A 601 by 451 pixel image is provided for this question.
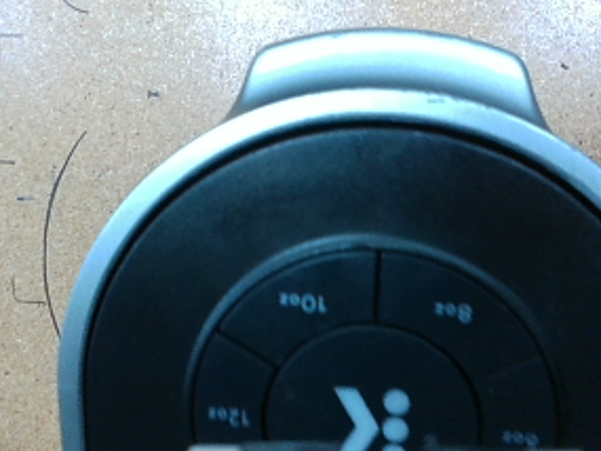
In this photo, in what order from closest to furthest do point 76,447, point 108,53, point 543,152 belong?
1. point 543,152
2. point 76,447
3. point 108,53

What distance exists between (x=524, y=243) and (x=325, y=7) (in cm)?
32.3

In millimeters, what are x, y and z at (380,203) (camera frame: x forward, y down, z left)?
(110, -4, -14)

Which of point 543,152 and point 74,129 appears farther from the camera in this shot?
point 74,129

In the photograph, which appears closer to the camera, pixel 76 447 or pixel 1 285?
pixel 76 447

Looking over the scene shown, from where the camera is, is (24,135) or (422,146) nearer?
(422,146)

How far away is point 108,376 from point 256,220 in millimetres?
42

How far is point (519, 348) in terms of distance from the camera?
112 millimetres

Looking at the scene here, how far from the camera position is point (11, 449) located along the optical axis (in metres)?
0.49

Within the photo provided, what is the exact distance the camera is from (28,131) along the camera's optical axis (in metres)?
0.44

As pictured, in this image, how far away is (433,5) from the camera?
39.2cm

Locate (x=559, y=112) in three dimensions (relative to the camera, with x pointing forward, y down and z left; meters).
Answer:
(0.397, -0.070, -0.160)

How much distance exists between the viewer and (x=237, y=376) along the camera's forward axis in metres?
0.12

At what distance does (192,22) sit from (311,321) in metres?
0.34

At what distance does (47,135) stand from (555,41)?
331mm

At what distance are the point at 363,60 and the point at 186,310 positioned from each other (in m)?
0.06

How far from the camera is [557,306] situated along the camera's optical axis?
0.361ft

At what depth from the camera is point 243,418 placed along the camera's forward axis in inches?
4.73

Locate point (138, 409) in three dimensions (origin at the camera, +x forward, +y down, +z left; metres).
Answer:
(0.123, 0.035, 0.031)

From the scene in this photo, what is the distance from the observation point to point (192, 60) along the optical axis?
41.6 centimetres

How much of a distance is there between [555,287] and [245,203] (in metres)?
0.06

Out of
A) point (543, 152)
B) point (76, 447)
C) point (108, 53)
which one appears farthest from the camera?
point (108, 53)

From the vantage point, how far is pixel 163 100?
424 millimetres
